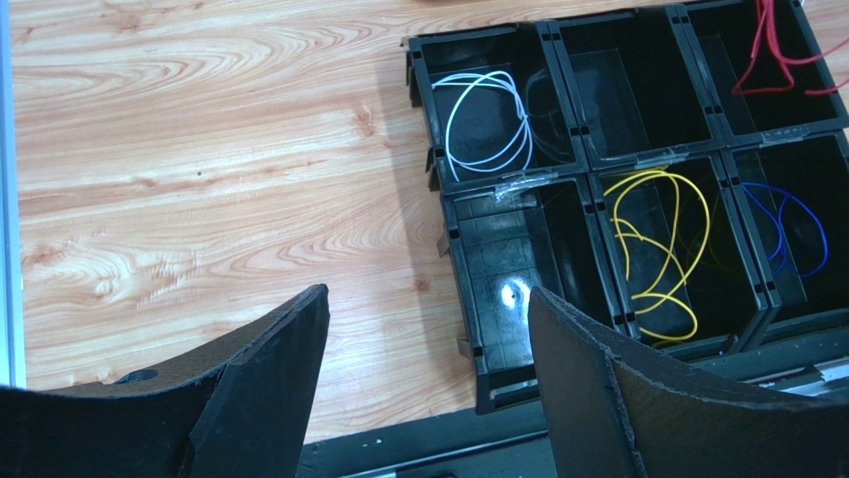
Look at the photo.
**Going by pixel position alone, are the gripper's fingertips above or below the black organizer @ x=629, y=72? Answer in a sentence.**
In the picture, the gripper's fingertips are below the black organizer @ x=629, y=72.

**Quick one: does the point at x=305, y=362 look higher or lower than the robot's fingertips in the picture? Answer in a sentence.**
In the picture, the point at x=305, y=362 appears lower than the robot's fingertips.

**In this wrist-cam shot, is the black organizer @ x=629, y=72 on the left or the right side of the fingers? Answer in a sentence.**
With the gripper as reference, the black organizer @ x=629, y=72 sits to the right.

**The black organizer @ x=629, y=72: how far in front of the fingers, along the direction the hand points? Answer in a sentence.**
Along the gripper's pointing direction, the black organizer @ x=629, y=72 lies ahead of the fingertips by 34 centimeters.

